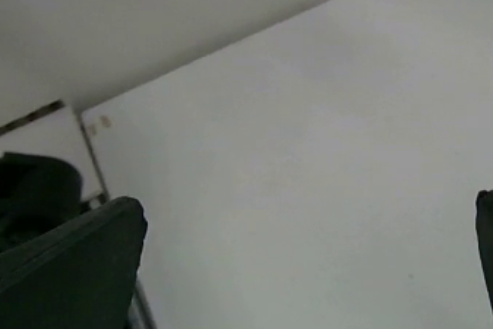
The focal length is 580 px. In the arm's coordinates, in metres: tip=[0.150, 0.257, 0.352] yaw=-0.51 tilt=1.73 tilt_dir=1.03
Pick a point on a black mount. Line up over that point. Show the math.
Black mount: pixel (24, 198)
Going straight down, the gripper lands: below the image
Gap right in the image: about -0.268 m
Gap up in the image: about 0.210 m
Image right, in the arm's axes = (cos(yaw), sin(yaw)) = (cos(-0.51), sin(-0.51)) = (0.873, -0.488)
Image up, in the arm's axes = (-sin(yaw), cos(yaw)) = (0.488, 0.873)
Move = gap right * image right + gap up * image up = -0.268 * (0.873, -0.488) + 0.210 * (0.488, 0.873) = (-0.131, 0.314) m
Goal = tip + move = (0.150, 0.257) + (-0.131, 0.314) = (0.019, 0.571) m
Length of the move = sqrt((-0.131)^2 + 0.314^2) = 0.340 m
Lined up already (within 0.02 m)? 0.340 >= 0.02, so no
